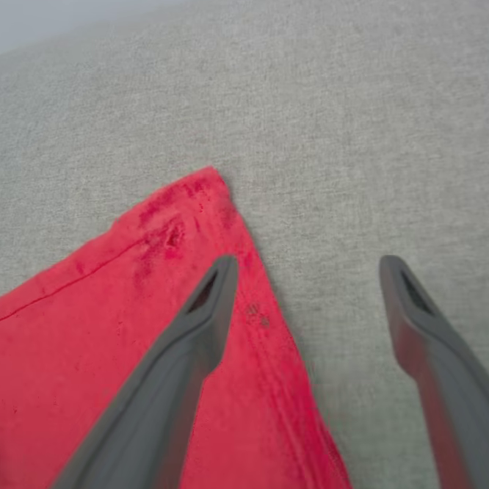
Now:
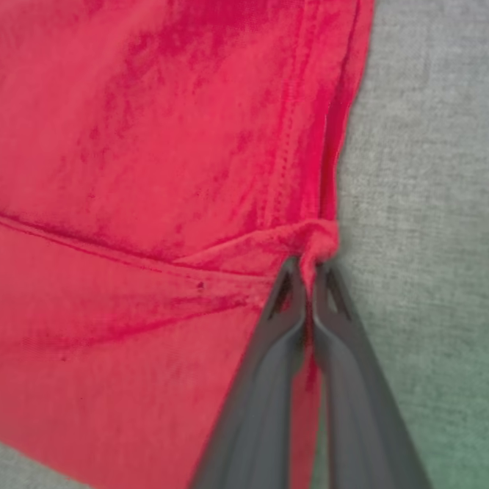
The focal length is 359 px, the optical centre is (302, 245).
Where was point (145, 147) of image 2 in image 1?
[58, 343]
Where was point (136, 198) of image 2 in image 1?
[56, 379]
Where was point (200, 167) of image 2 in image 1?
[94, 351]
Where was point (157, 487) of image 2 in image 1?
out of view
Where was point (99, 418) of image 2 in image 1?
out of view
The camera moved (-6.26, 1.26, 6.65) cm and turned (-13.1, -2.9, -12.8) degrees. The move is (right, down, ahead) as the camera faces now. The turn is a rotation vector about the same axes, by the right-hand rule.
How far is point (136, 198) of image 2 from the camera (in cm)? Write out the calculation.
Same point in image 1: (56, 379)
Lens distortion: too large to triangulate
Depth ≈ 11.3 cm
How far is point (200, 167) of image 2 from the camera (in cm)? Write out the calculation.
Same point in image 1: (94, 351)
Lens distortion: small
Without the rotation = (94, 351) rotated by (13.1, 2.9, 12.8) degrees = (114, 221)
Disparity in x = 114 − 200 = -86 px
Pixels from centre = 114 − 302 = -188 px
Depth = (focal length × move right − pixels from centre × move ahead) ÷ disparity = (359 × (-6.26) − (-188) × 6.65) ÷ (-86) = (-2247.34 − (-1250.2)) ÷ (-86) = -997.14 ÷ (-86) = 11.6 cm
